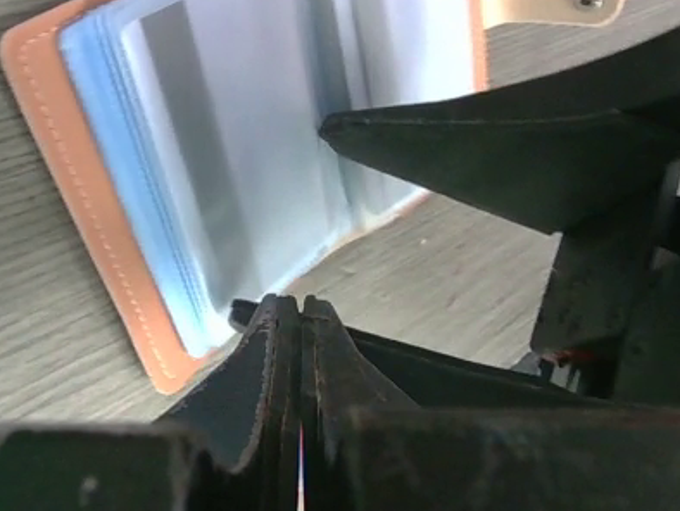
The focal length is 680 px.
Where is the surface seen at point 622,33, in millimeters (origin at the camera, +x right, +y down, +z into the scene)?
(140, -110, 335)

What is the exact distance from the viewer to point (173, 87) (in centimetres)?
15.9

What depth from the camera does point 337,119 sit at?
0.628ft

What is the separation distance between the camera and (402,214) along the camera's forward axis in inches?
9.95

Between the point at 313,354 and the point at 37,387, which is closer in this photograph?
the point at 313,354

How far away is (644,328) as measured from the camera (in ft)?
0.47

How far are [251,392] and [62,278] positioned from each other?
0.300 ft

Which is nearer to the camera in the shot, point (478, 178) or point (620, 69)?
point (620, 69)

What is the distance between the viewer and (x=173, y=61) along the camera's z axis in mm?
157

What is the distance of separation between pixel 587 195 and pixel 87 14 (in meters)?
0.13

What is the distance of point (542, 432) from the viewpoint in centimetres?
3.5

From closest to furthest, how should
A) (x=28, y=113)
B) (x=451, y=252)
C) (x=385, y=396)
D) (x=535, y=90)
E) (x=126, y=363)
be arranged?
(x=385, y=396), (x=28, y=113), (x=535, y=90), (x=126, y=363), (x=451, y=252)

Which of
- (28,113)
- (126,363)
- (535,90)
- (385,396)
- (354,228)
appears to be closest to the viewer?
(385,396)

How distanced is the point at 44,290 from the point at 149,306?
2.8 cm

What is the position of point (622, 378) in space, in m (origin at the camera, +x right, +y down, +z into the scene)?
(0.059, 0.026, 0.144)

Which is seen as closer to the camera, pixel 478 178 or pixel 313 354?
pixel 313 354

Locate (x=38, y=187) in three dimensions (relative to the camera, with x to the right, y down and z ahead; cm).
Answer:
(-6.8, -1.5, 14.9)

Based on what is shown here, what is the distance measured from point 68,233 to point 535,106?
0.373ft

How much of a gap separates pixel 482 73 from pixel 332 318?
0.15 metres

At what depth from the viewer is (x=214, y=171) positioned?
0.18 meters

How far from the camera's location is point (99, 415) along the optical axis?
0.597ft

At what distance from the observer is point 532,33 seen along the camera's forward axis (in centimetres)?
27.7
